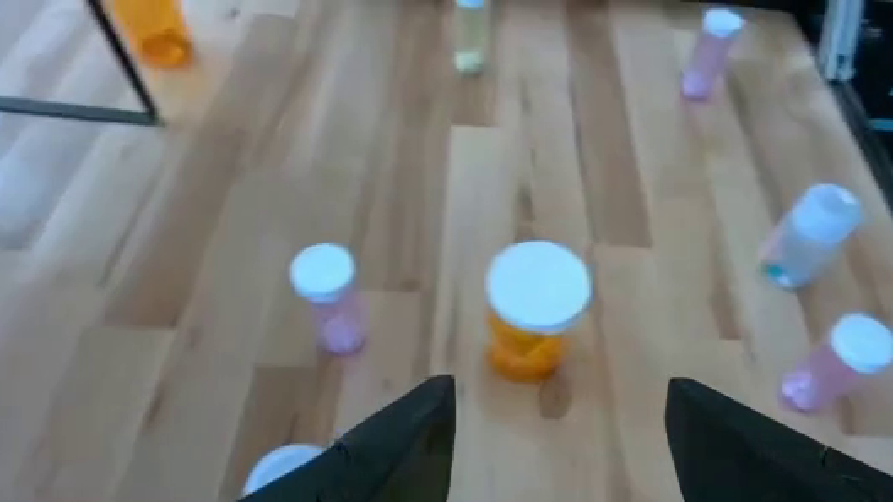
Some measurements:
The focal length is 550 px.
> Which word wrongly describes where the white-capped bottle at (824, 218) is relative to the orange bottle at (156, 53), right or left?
left
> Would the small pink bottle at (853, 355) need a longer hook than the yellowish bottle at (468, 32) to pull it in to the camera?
no
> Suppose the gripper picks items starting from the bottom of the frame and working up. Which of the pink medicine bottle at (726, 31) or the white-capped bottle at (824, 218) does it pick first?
the white-capped bottle
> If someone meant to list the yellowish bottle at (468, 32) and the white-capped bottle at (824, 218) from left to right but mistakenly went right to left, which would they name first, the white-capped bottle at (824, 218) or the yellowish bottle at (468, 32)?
the white-capped bottle
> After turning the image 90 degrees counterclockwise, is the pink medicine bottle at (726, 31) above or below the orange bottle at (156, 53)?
above
